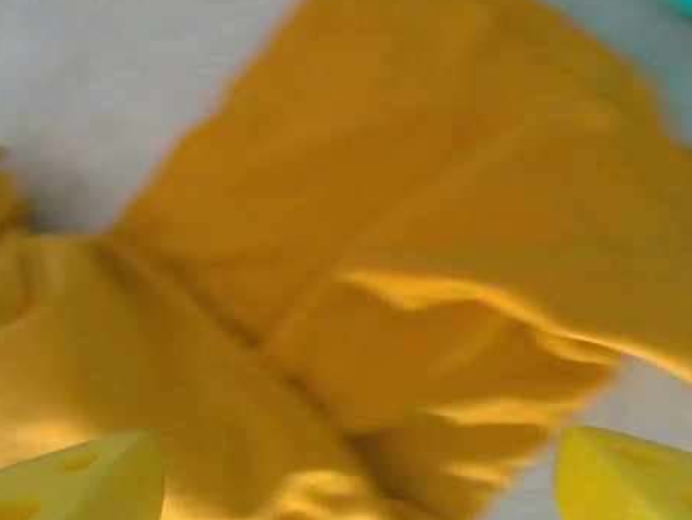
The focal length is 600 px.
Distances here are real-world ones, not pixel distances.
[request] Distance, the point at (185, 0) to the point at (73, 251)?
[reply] Close to 14.7 cm.
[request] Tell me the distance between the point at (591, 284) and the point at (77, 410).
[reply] 18.9 cm
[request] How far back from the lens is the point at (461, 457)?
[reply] I'd say 24.1 cm.
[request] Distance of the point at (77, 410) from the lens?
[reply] The point at (77, 410) sits about 21.4 cm away.
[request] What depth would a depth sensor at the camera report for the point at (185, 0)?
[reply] 31.0 cm.
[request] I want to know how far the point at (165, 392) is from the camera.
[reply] I'd say 24.0 cm.
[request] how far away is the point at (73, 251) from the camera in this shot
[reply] I'd say 26.1 cm.
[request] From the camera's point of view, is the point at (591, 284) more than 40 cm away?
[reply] No.
